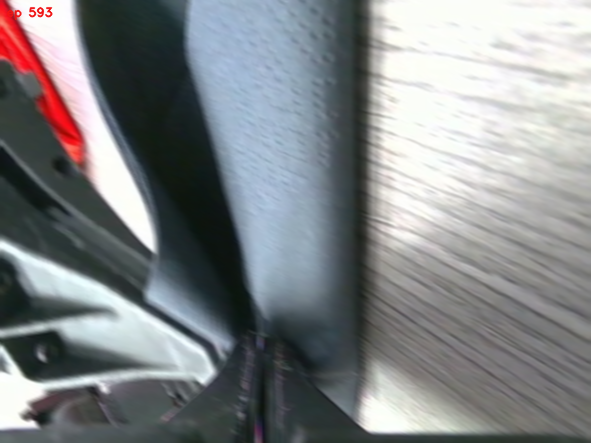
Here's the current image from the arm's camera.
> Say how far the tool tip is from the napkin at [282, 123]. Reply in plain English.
The distance separating the napkin at [282, 123] from the fingertips is 75 mm.
